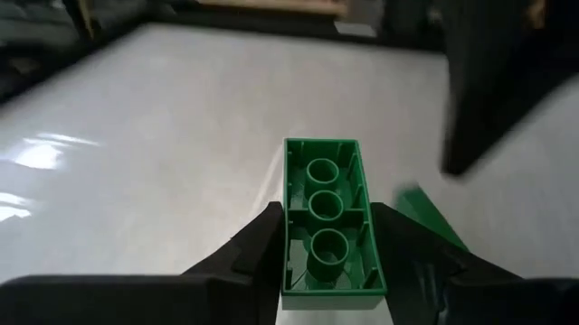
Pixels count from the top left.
How far is the spot at pixel (461, 138) from where the picture was taken?
=> 4.7 inches.
Given 30 inches, is the spot at pixel (212, 39) nearer the camera than that?
=> Yep.
How far away does the spot at pixel (53, 153) sit from the point where this was shot?
=> 8.9 inches.
Looking at this photo, is the spot at pixel (491, 103) farther from the camera than the spot at pixel (263, 283)?
=> Yep.
In this photo, does the spot at pixel (433, 242) lie less than 1.1 inches from the point the shot was taken from?
=> Nope.
